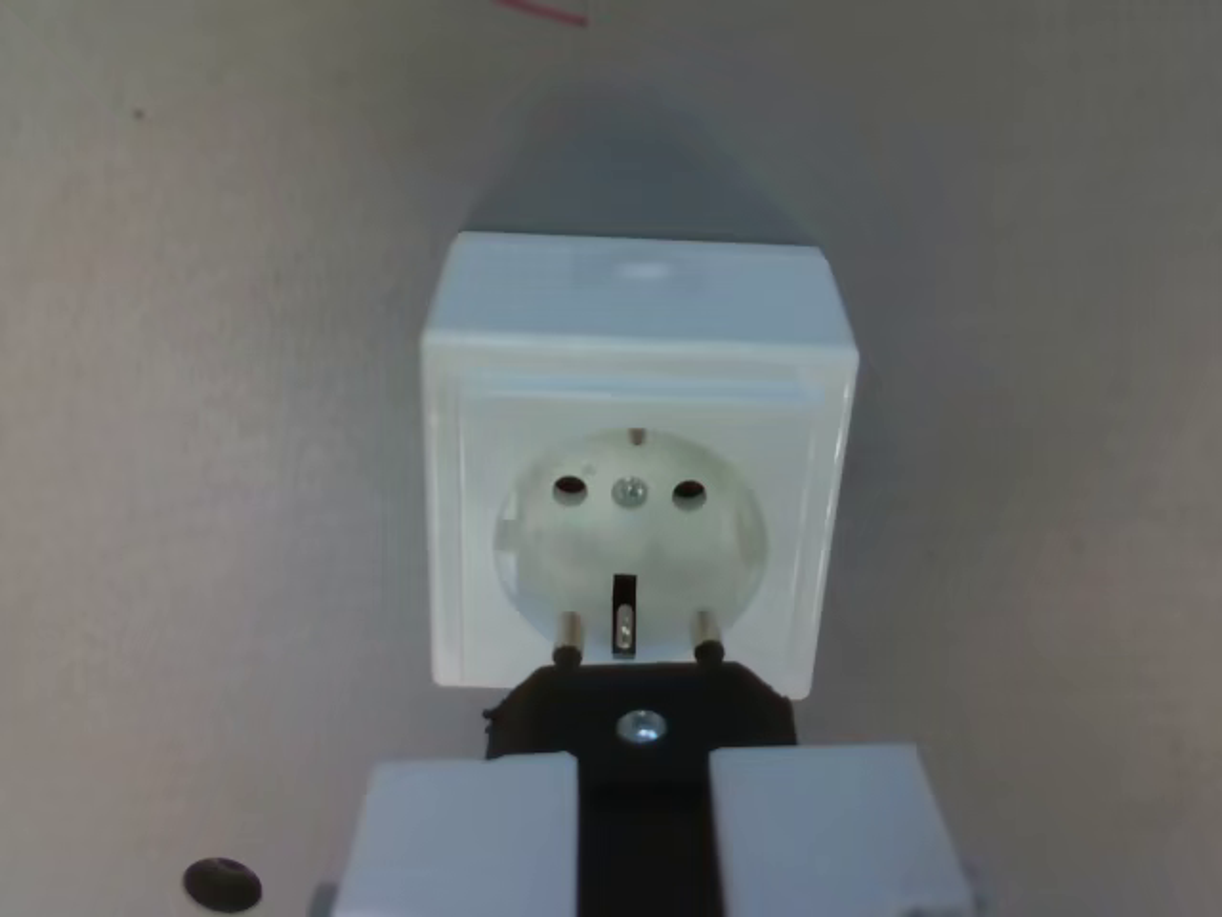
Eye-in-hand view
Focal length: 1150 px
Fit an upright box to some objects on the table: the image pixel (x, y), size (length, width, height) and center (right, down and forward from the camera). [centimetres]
- white power socket: [671, 417]; [5.8, 5.7, 5.2]; [0.3, -0.2, 18.4] cm

